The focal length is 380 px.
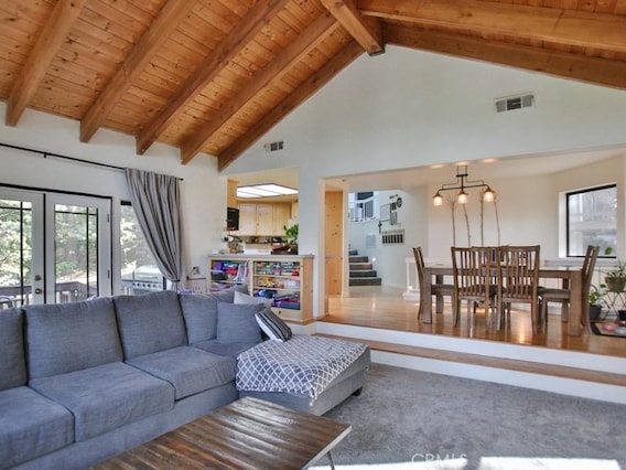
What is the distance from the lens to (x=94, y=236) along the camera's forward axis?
451cm

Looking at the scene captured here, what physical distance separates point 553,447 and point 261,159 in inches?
188

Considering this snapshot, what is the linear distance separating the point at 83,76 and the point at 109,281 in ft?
7.60

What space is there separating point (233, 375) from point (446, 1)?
372cm

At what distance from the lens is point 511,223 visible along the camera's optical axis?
24.5 feet

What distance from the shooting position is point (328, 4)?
11.9 ft

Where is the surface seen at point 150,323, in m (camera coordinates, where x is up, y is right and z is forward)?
(-0.73, -1.34, 3.13)

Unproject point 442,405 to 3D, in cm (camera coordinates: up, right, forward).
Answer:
(-141, 107, 316)

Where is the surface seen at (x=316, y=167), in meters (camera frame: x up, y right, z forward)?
(0.96, 0.05, 5.38)

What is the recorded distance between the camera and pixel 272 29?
4.17 meters

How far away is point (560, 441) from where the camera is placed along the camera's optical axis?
2575 millimetres

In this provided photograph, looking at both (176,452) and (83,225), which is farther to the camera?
(83,225)

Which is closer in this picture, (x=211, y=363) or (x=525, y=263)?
(x=211, y=363)

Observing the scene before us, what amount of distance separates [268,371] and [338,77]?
4.10 metres

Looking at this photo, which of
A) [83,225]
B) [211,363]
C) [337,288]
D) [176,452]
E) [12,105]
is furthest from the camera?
[337,288]

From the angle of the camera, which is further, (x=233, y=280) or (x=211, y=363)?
(x=233, y=280)

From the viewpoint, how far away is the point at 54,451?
6.42 ft

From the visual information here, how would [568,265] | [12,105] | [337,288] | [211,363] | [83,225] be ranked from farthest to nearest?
1. [337,288]
2. [568,265]
3. [83,225]
4. [12,105]
5. [211,363]

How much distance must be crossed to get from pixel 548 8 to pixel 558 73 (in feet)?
2.89

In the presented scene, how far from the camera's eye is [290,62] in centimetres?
442

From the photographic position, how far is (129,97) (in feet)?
14.1

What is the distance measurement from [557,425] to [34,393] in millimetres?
3524

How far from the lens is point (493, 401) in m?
3.26
